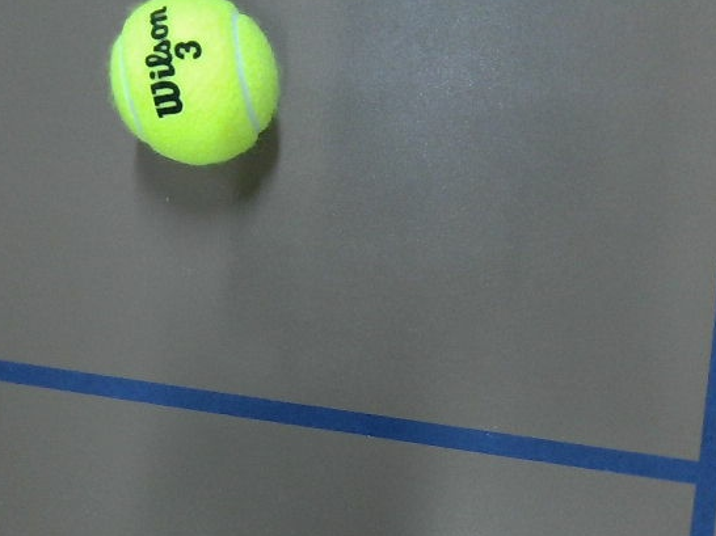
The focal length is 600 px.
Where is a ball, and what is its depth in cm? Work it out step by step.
Position in the image: (193, 63)
Edges: (145, 141), (241, 13)
Size in the image = √((241 − 145)² + (141 − 13)²) = 160 px
Real size ≈ 6.4 cm
Distance = focal length × real size / size in the image = 600 × 6.4 / 160 = 24.0 cm
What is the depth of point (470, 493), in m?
0.273
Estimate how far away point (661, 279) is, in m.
0.270
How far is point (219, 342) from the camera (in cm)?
28.5
